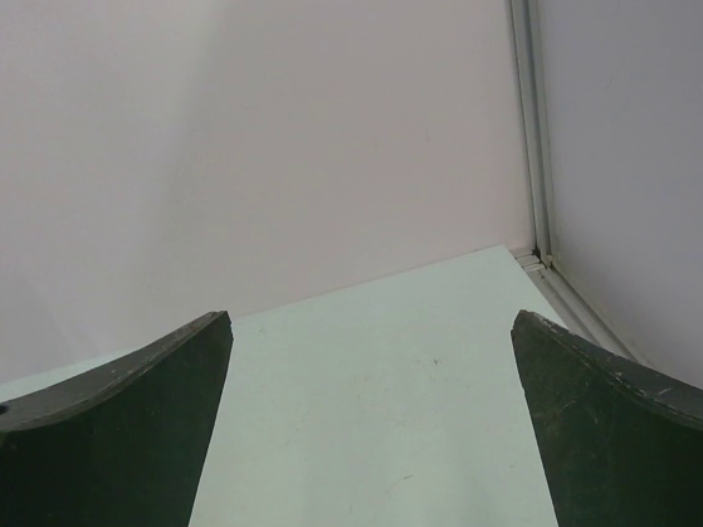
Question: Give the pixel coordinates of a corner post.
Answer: (532, 112)

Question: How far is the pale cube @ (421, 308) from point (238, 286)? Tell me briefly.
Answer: I can't spot any pale cube.

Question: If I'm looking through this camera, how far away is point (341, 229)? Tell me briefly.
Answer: The camera is 77.9 centimeters from point (341, 229).

